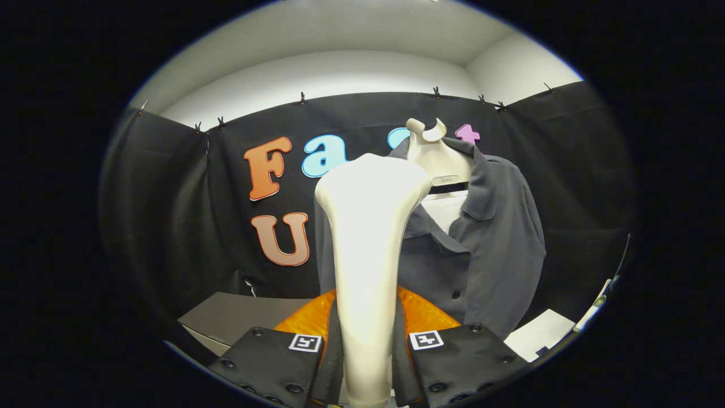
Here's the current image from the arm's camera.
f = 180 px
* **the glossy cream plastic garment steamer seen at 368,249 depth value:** 103 millimeters
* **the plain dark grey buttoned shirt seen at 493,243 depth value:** 243 millimeters
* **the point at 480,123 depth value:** 903 millimeters
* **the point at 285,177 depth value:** 833 millimeters
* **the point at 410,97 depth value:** 877 millimeters
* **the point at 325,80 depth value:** 847 millimeters
